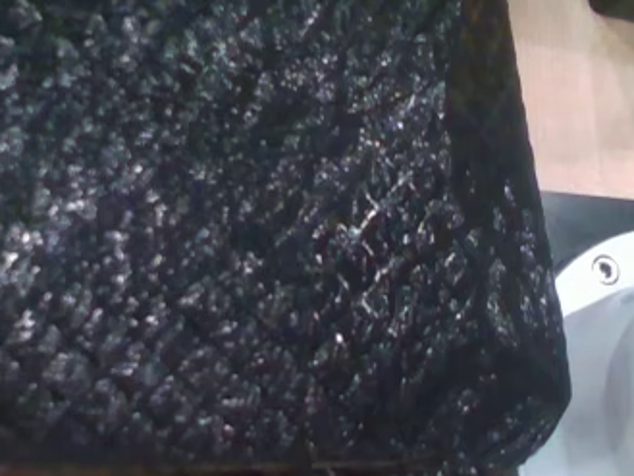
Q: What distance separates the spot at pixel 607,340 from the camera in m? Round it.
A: Along the camera's viewing axis, the spot at pixel 607,340 is 0.34 meters out.
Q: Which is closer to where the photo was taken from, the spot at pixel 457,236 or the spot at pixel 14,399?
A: Depth-wise, of the spot at pixel 457,236 and the spot at pixel 14,399, the nearer is the spot at pixel 14,399.
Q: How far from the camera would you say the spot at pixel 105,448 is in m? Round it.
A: In this image, the depth of the spot at pixel 105,448 is roughly 0.20 meters.
